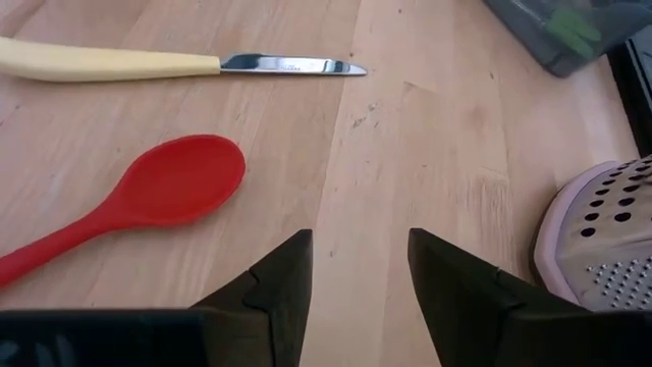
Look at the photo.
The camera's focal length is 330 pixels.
Viewed in portrait after an anticlockwise quarter-turn, does the knife at <42, 61> lie toward the top or bottom?

Bottom.

With the origin at the red spoon at <181, 178> and x increasing to the right in the image, is the knife at <42, 61>'s x coordinate positive or negative?

Negative.

If the gripper moves right in the camera's view, relative to the red spoon at <181, 178> is it heading away from it or toward it?

Away from it.

